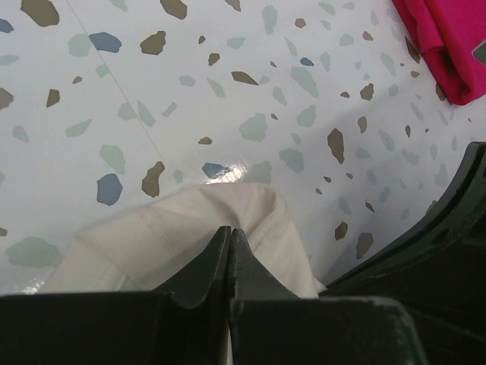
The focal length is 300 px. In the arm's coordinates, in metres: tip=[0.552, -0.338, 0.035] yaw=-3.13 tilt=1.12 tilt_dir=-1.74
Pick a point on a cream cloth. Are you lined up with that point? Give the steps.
Cream cloth: at (137, 250)
Where the gripper would land if lowered vertically: (222, 236)
Error right in the picture ≈ -0.043 m
Error up in the picture ≈ -0.009 m
Picture right, in the arm's axes = (cos(yaw), sin(yaw)) = (cos(-3.13), sin(-3.13)) = (-1.000, -0.012)
Picture up, in the arm's axes = (-sin(yaw), cos(yaw)) = (0.012, -1.000)
Move = error right × picture right + error up × picture up = -0.043 × (-1.000, -0.012) + (-0.009) × (0.012, -1.000) = (0.043, 0.010) m
Goal = tip + move = (0.552, -0.338) + (0.043, 0.010) = (0.595, -0.328) m
Length of the move = √(0.043² + 0.010²) = 0.044 m
Lined up (within 0.02 m)? 0.044 ≥ 0.02, so no
